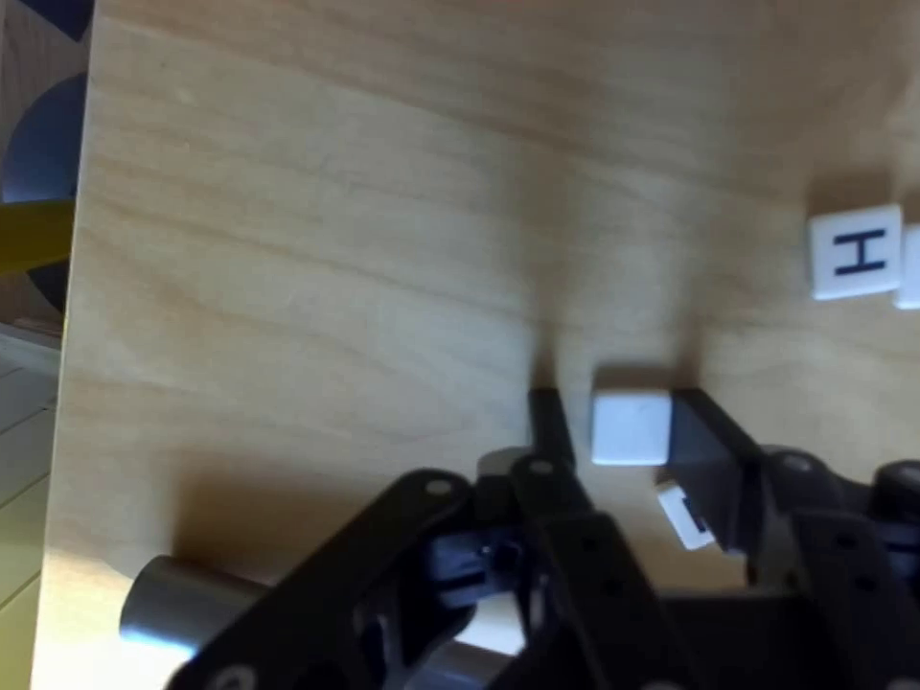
The blank white block is roughly 0.018 m across.
The depth at the blank white block is 0.168 m.
